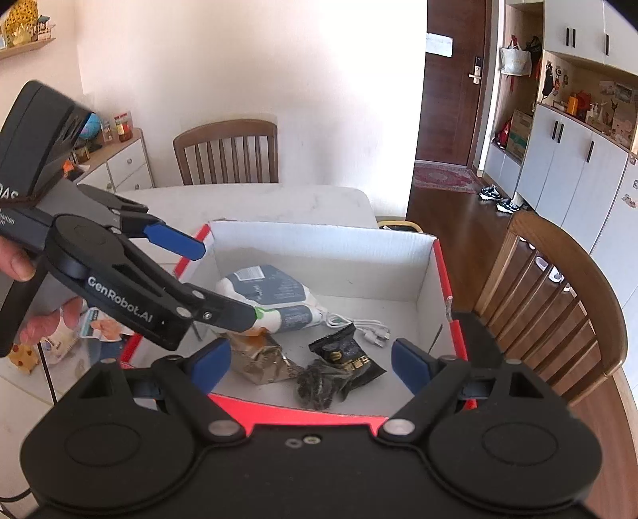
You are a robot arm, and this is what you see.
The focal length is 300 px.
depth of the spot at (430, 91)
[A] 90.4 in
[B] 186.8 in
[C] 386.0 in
A
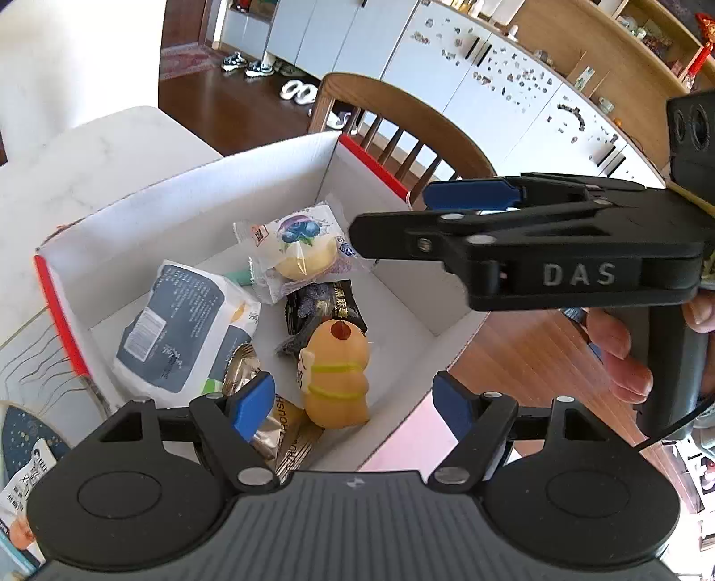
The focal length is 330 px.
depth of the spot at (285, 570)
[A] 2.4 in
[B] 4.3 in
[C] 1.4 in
C
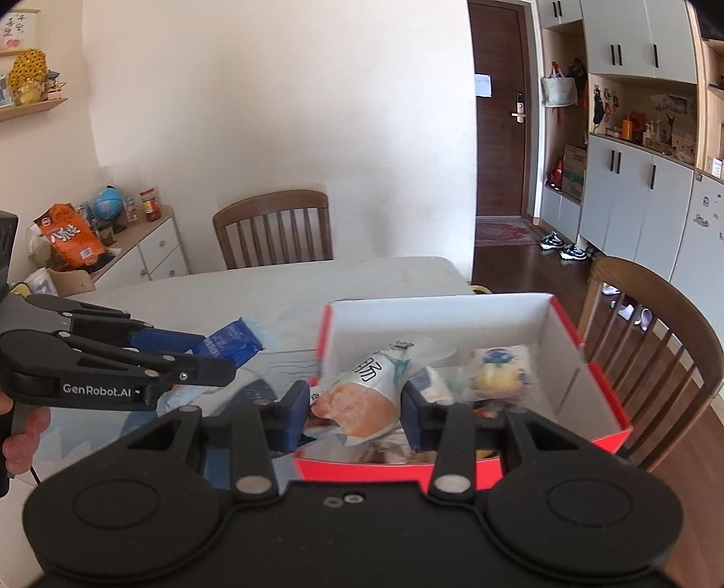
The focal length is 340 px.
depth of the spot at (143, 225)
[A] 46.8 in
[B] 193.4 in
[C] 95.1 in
A
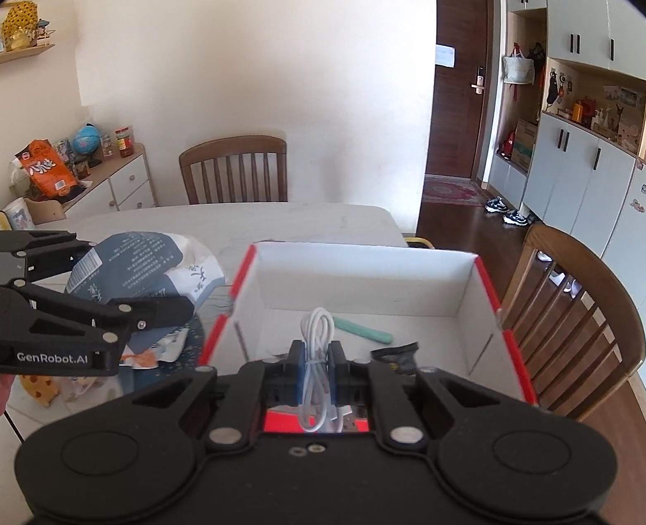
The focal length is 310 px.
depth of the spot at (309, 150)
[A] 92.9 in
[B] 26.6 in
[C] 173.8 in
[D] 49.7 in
D
